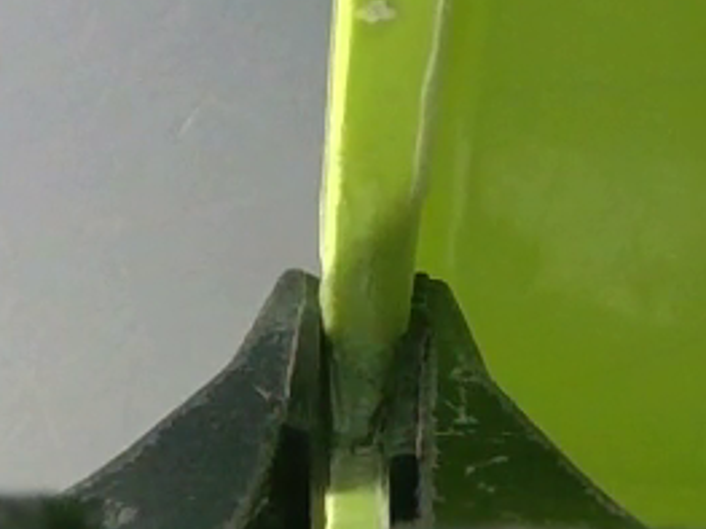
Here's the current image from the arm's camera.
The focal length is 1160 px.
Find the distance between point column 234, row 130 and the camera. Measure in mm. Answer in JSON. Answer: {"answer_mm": 574}
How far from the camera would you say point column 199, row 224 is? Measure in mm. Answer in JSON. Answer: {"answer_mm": 549}
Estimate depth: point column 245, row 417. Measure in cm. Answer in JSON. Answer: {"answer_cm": 9.6}
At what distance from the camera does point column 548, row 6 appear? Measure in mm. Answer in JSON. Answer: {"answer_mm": 162}
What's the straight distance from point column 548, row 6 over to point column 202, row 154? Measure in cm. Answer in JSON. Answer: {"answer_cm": 41.5}
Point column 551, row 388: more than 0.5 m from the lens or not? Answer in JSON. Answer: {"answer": false}
